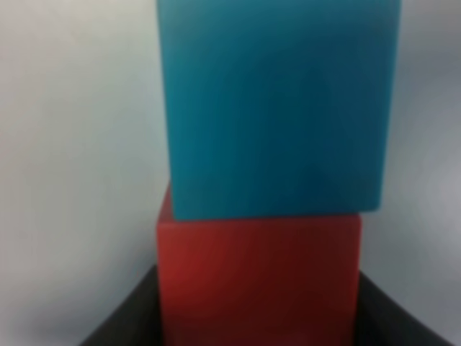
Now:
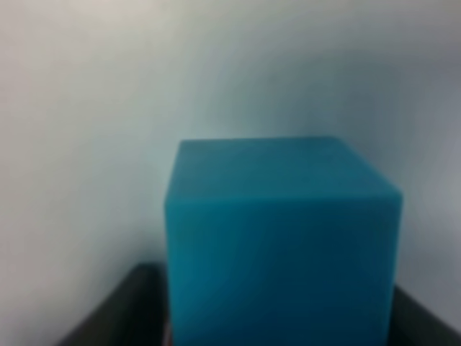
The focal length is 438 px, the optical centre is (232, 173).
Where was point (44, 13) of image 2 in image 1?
out of view
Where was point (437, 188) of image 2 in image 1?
[435, 42]
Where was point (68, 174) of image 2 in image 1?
[52, 10]
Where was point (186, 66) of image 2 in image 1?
out of view
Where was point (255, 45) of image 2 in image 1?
out of view
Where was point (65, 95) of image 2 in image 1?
out of view
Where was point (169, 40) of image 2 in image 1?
out of view
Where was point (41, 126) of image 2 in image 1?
out of view
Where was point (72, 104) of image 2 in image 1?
out of view
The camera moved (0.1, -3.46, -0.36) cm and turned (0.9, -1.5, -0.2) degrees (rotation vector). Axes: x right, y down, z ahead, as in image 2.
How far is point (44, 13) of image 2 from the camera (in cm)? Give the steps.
Same point in image 1: out of view, so can't triangulate
Depth ≈ 9.1 cm
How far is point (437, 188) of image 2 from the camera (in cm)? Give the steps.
Same point in image 1: (435, 42)
Lens distortion: small
Corrected for the turn = (435, 42) rotated by (-0.9, 1.5, 0.2) degrees = (449, 49)
Disparity in y = 49 − 188 = -139 px
Pixels from centre = 49 − 173 = -124 px
Depth = (focal length × move down − pixels from centre × move ahead) ÷ disparity = (438 × (-3.46) − (-124) × (-0.36)) ÷ (-139) = (-1515.48 − 44.64) ÷ (-139) = -1560.12 ÷ (-139) = 11.2 cm
